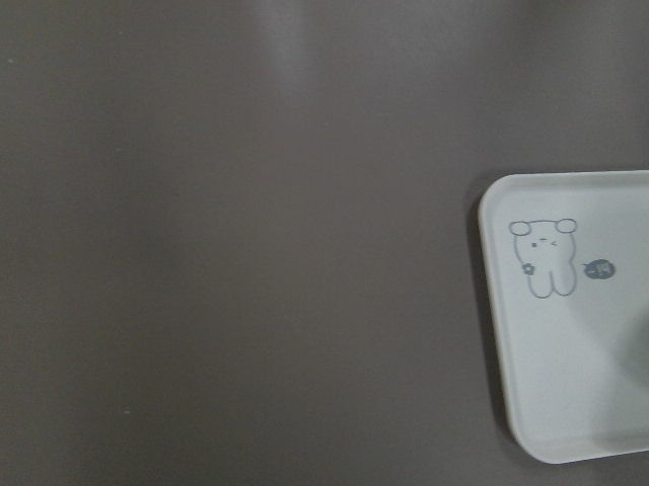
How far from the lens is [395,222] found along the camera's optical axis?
0.369 m

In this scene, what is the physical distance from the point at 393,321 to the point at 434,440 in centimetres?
9.2

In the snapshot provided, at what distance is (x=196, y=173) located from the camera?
0.352 m

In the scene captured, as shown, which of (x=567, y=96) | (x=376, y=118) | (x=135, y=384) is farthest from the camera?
(x=567, y=96)

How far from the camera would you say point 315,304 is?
35.2 cm

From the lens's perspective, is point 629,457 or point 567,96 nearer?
point 629,457

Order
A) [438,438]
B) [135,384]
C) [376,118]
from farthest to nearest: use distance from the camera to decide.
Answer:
[376,118] > [438,438] > [135,384]

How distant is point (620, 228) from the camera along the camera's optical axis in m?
0.392

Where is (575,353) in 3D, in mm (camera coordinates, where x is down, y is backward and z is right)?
(85, -371, 197)

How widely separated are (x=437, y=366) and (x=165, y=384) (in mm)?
198

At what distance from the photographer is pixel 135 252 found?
1.110ft

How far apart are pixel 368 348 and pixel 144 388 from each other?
0.529 ft

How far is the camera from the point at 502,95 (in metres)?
0.396

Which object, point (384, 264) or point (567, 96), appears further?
point (567, 96)

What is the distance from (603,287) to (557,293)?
42 millimetres

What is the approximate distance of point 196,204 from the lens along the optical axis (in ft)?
1.145

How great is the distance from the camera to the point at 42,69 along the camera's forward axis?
0.348 m

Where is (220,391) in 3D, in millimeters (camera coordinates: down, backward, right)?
(103, -334, -74)

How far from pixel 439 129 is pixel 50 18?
1.024 feet

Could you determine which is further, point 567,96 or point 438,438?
point 567,96

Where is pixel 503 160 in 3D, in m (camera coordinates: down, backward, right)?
(-0.070, -0.388, 0.147)

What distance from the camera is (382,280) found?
36.1cm

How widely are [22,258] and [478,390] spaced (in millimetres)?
343
